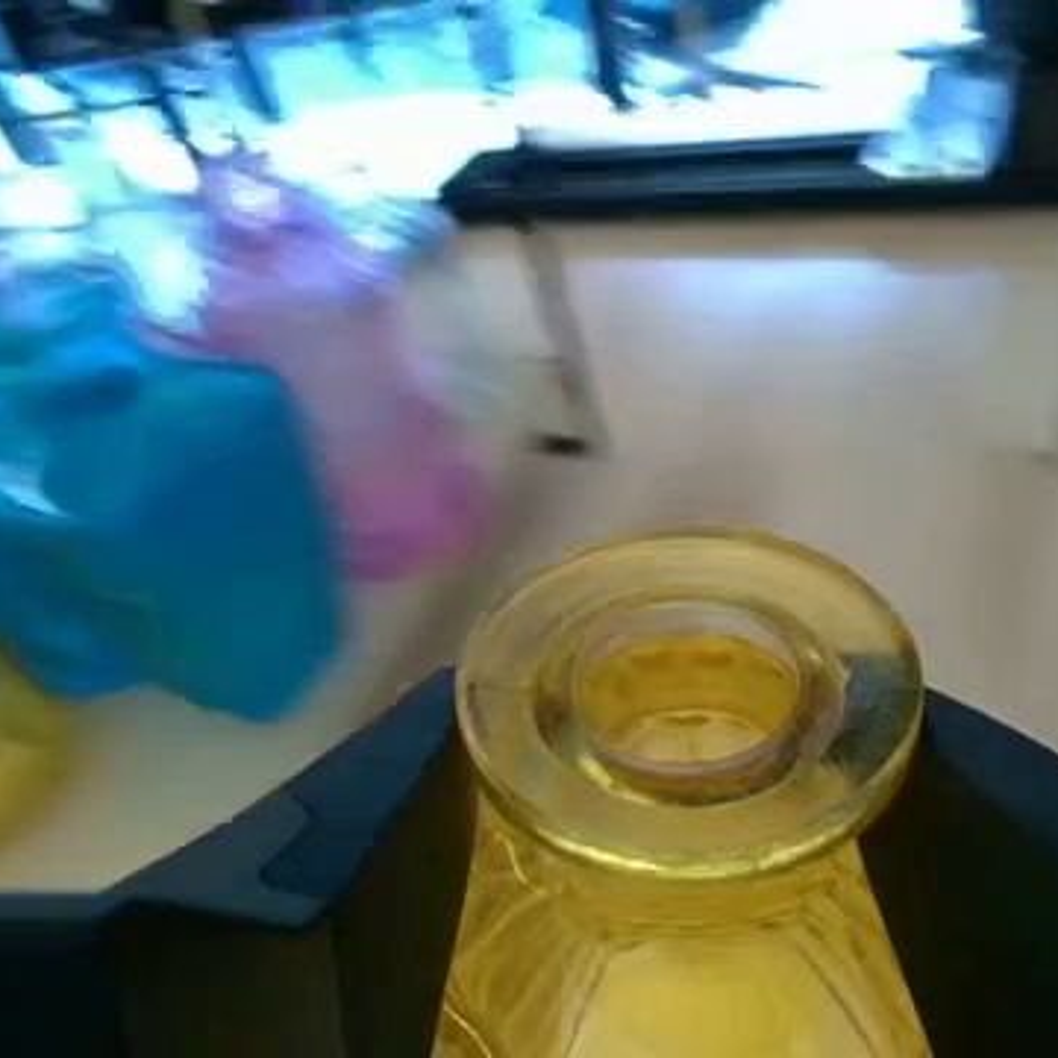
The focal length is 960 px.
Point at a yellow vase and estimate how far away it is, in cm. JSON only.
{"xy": [689, 677], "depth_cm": 9.9}
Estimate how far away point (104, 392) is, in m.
0.216
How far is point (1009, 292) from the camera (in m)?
0.420
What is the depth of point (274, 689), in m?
0.270
